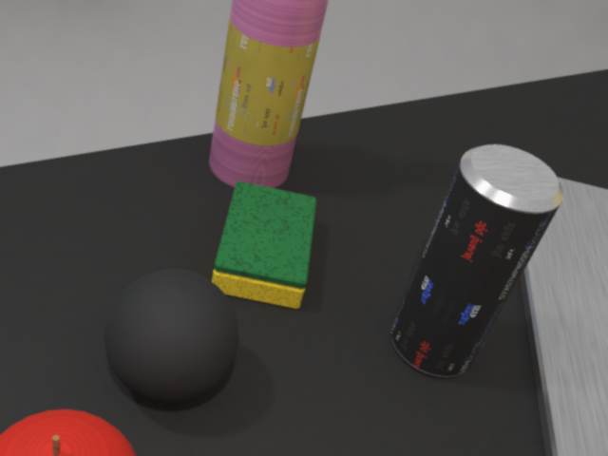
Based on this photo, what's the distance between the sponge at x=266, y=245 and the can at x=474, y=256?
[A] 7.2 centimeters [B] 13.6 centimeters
B
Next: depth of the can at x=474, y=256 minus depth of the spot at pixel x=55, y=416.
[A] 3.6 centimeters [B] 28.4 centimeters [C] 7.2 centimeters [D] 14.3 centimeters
C
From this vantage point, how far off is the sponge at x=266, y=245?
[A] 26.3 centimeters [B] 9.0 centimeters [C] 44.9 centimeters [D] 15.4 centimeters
C
